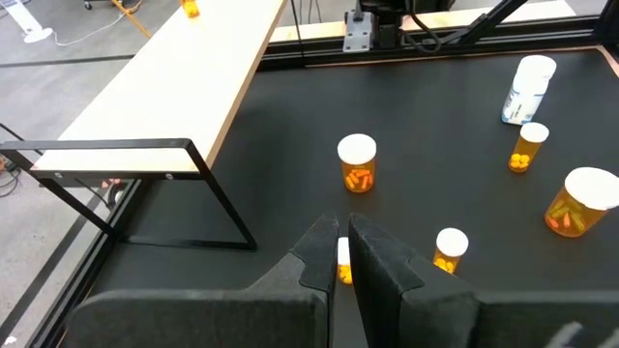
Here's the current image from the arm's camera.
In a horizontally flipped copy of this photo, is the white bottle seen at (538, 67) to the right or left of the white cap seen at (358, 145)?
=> Left.
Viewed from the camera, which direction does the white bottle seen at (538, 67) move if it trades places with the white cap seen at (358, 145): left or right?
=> Left.
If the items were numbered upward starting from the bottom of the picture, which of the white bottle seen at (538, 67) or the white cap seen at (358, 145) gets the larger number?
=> The white bottle.
